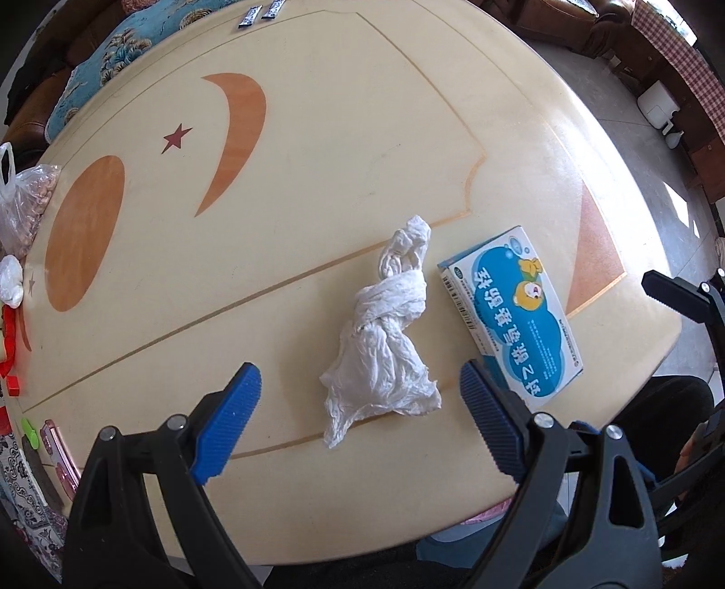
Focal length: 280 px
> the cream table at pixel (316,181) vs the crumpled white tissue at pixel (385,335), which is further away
The cream table.
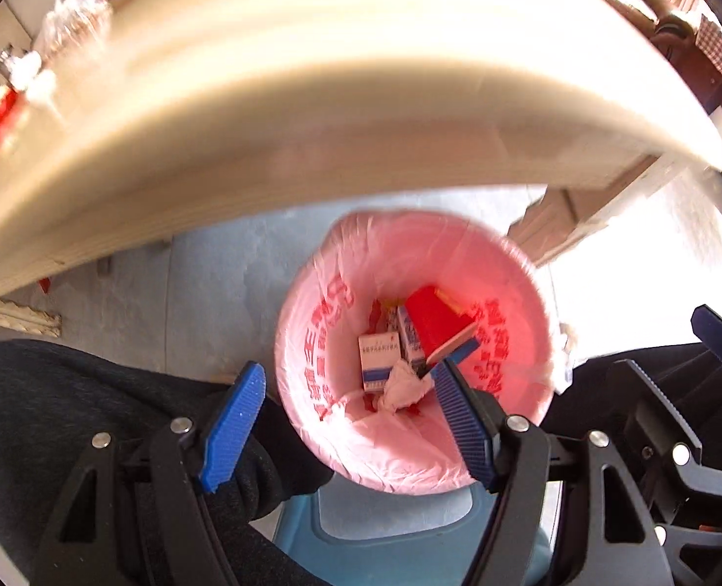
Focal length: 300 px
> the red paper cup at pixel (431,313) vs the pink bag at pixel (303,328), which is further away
The red paper cup.
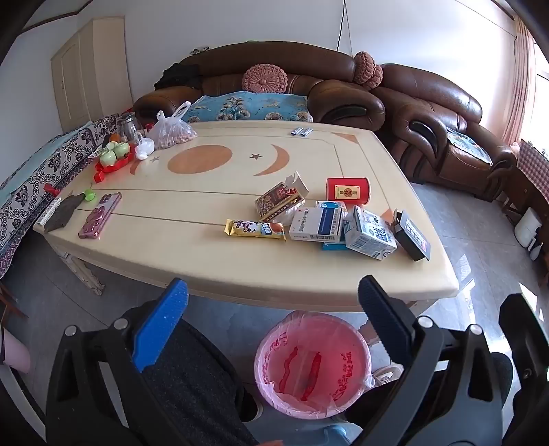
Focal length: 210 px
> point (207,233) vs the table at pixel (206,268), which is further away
Point (207,233).
